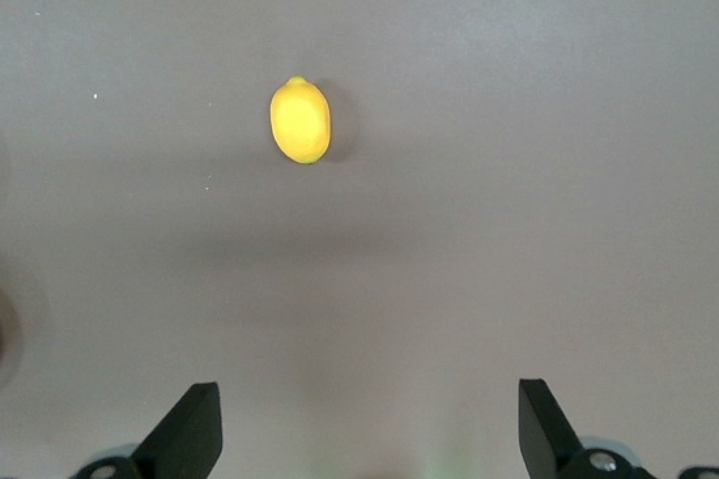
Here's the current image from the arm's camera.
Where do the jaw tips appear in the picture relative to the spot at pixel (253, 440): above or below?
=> above
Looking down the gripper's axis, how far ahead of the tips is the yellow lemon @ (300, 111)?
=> ~14.1 in
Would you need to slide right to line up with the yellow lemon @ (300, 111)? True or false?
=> false
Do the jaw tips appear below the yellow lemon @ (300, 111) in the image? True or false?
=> true
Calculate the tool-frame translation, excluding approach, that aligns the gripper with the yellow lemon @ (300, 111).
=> left 3.5 in, up 4.5 in
